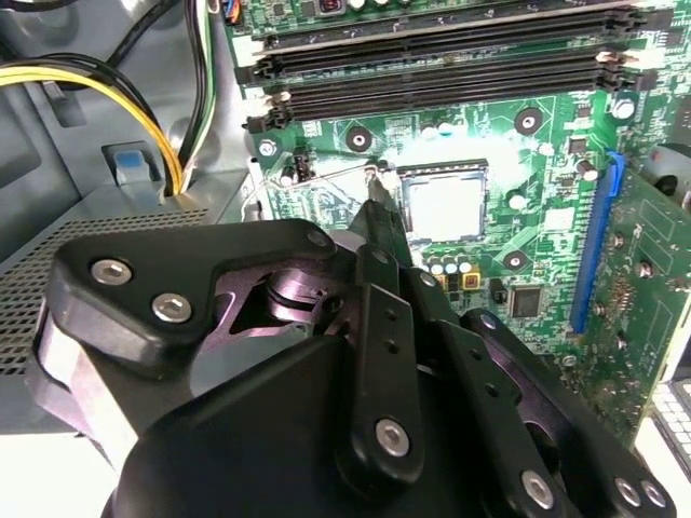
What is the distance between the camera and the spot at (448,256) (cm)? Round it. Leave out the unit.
23
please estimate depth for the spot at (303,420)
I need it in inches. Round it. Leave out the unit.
3
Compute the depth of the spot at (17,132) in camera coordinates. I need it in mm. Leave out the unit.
196
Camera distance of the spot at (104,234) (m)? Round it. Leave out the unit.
0.08
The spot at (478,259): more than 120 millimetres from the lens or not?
Yes
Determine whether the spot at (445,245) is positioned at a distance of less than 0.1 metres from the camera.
No
